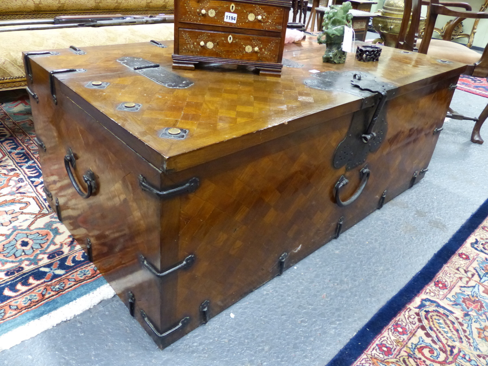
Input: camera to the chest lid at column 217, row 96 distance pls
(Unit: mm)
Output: That's 1365 mm.
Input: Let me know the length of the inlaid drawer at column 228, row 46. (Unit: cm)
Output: 28.2 cm, roughly.
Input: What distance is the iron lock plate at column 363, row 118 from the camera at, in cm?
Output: 152.5 cm from the camera.
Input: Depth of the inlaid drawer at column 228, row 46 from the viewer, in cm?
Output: Maybe 150.9 cm.
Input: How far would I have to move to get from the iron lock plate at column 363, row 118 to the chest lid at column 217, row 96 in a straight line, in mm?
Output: About 440 mm.
